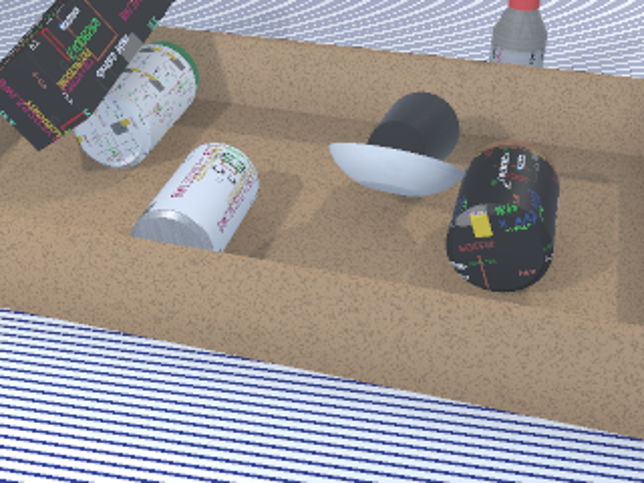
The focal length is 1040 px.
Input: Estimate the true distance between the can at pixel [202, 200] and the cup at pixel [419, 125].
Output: The distance of the can at pixel [202, 200] from the cup at pixel [419, 125] is about 18.9 cm.
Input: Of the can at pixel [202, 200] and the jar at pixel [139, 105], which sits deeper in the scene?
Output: Depth comparison of the can at pixel [202, 200] and the jar at pixel [139, 105]: the farther is the jar.
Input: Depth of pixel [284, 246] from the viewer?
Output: Pixel [284, 246] is at a depth of 83.1 cm.
